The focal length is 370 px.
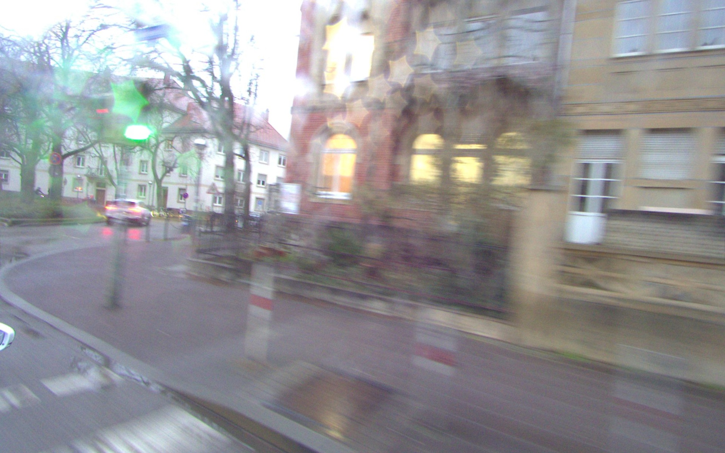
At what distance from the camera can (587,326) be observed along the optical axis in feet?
15.1

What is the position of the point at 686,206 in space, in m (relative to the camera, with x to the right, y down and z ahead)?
(7.71, -0.70, 8.92)

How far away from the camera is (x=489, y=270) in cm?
567

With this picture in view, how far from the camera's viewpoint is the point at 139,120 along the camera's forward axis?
513cm

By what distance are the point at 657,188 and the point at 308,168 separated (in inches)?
407

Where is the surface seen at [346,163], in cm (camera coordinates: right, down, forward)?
(-64, -255, 1350)

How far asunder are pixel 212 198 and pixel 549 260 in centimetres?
4506

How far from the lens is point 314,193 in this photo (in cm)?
1355

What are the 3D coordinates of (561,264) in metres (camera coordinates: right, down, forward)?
(2.54, 0.35, 4.81)

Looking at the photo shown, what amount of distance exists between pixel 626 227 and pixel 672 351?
14.0 ft

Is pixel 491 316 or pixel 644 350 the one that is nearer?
pixel 644 350

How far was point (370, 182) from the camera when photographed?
1016 centimetres

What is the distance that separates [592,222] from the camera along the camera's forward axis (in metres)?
9.94

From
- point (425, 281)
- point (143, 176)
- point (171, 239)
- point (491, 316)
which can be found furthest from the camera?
point (143, 176)

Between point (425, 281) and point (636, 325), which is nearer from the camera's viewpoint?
point (636, 325)

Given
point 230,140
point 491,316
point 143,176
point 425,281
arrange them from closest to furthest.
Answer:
1. point 491,316
2. point 425,281
3. point 230,140
4. point 143,176

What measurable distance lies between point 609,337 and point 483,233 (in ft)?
6.54

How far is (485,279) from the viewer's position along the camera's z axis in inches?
223

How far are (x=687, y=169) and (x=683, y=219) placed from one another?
8.51ft

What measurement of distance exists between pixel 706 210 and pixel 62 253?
51.8 ft

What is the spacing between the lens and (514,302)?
5274 millimetres

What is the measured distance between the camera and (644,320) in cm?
436

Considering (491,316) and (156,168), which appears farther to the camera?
(156,168)
